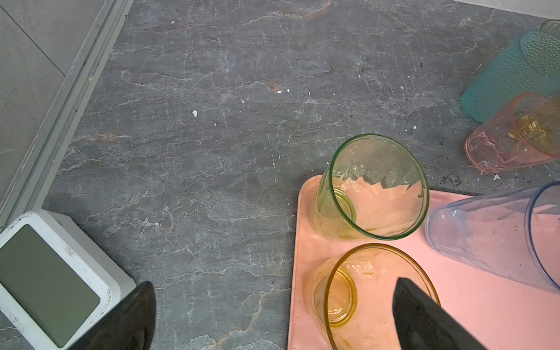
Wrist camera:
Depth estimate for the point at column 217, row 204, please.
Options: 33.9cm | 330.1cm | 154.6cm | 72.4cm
33.9cm
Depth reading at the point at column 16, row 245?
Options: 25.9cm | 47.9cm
25.9cm
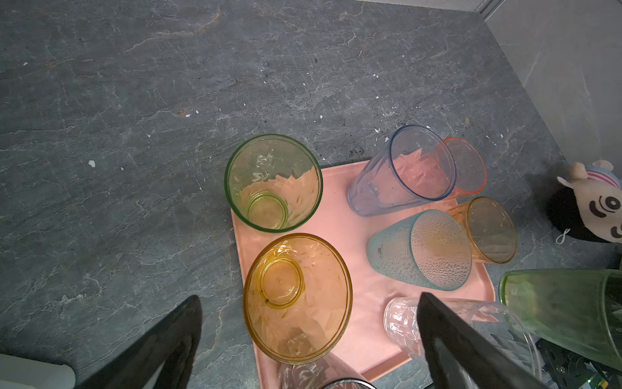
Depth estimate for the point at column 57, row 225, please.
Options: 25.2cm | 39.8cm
25.2cm
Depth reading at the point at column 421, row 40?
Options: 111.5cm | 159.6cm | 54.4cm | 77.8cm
54.4cm
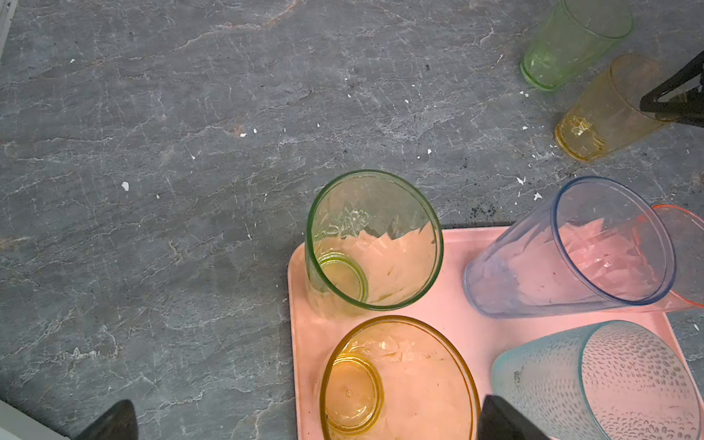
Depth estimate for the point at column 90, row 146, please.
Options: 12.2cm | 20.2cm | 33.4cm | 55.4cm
33.4cm
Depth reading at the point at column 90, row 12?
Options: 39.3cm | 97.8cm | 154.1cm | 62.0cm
39.3cm
